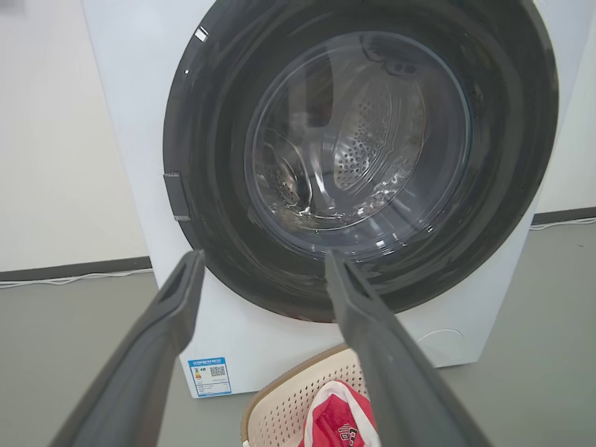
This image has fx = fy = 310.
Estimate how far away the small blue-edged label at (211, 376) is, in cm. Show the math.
Real size ≈ 7.3 cm
Edges: (193, 379), (228, 374)
Size in pixels = √((228 − 193)² + (379 − 374)²) = 35 px
Distance = focal length × real size / size in pixels = 310 × 7.3 / 35 = 64.7 cm
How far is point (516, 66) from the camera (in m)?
0.36
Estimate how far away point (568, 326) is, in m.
0.74
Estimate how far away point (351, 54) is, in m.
0.36
